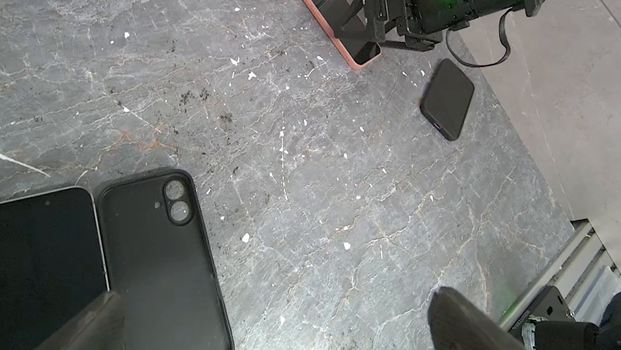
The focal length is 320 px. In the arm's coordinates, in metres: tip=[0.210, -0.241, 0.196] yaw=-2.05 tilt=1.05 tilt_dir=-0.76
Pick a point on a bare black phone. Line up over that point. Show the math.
Bare black phone: at (36, 259)
Spot straight below the gripper: (175, 322)
Error right in the image ≈ -0.098 m
Error up in the image ≈ 0.035 m
Image right, in the arm's axes = (cos(yaw), sin(yaw)) = (cos(-2.05), sin(-2.05)) = (-0.461, -0.887)
Image up, in the arm's axes = (-sin(yaw), cos(yaw)) = (0.887, -0.461)
Move = error right × image right + error up × image up = -0.098 × (-0.461, -0.887) + 0.035 × (0.887, -0.461) = (0.076, 0.071) m
New position = tip + move = (0.210, -0.241) + (0.076, 0.071) = (0.286, -0.170) m
Length of the move = √(0.076² + 0.071²) = 0.104 m
Already lined up (within 0.02 m)? 0.104 ≥ 0.02, so no
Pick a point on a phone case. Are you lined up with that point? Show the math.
Phone case: at (309, 3)
Spot straight below the gripper: (175, 322)
Error right in the image ≈ 0.127 m
Error up in the image ≈ 0.374 m
Image right, in the arm's axes = (cos(yaw), sin(yaw)) = (cos(-2.05), sin(-2.05)) = (-0.461, -0.887)
Image up, in the arm's axes = (-sin(yaw), cos(yaw)) = (0.887, -0.461)
Move = error right × image right + error up × image up = 0.127 × (-0.461, -0.887) + 0.374 × (0.887, -0.461) = (0.273, -0.285) m
New position = tip + move = (0.210, -0.241) + (0.273, -0.285) = (0.483, -0.526) m
Length of the move = √(0.273² + (-0.285)²) = 0.395 m
Lined up (within 0.02 m)? 0.395 ≥ 0.02, so no
